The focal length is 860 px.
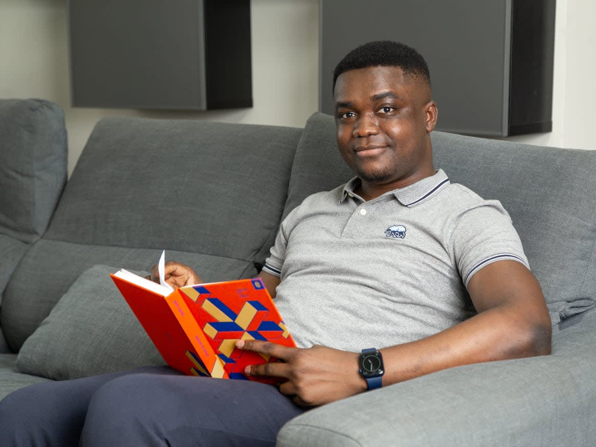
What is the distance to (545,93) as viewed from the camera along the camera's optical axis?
2227 mm

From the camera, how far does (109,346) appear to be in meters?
1.96

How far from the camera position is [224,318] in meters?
1.34

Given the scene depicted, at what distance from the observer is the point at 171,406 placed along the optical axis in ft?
4.12

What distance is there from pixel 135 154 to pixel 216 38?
630mm

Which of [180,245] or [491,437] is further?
[180,245]

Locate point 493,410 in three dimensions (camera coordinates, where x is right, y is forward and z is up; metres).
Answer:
(0.26, 1.16, -0.25)

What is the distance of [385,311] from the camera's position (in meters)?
1.51

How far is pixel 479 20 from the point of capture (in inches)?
83.4

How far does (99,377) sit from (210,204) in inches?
30.1

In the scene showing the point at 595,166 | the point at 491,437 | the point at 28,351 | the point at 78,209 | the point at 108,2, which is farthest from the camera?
the point at 108,2

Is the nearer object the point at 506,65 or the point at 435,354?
the point at 435,354

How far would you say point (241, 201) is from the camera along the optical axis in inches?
85.4

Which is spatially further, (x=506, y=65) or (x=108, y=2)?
(x=108, y=2)

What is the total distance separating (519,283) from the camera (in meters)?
1.36

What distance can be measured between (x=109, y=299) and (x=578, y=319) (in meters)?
1.08

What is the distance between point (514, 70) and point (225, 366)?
1.13m

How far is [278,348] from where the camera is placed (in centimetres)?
135

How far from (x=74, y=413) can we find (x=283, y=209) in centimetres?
84

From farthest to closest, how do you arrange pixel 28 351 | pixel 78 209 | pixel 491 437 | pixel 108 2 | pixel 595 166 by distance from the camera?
pixel 108 2 > pixel 78 209 > pixel 28 351 > pixel 595 166 > pixel 491 437

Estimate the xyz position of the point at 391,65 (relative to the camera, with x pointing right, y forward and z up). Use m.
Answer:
(0.18, 1.64, 0.30)

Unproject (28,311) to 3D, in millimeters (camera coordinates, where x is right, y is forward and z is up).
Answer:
(-728, 2324, -237)

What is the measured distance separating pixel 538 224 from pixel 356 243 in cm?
34
